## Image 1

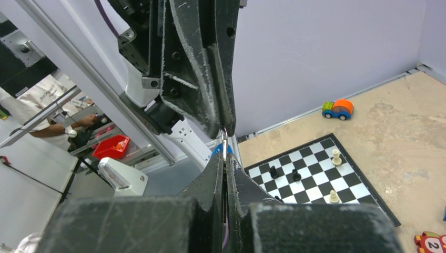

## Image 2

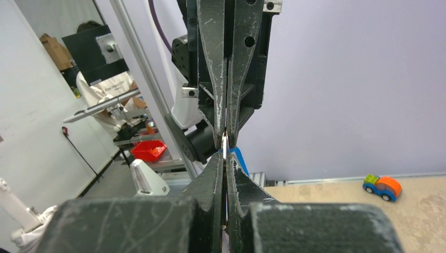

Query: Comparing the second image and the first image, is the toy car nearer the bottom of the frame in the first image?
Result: no
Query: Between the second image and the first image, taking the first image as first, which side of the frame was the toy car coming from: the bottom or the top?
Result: the top
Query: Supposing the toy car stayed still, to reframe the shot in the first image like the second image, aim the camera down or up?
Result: up
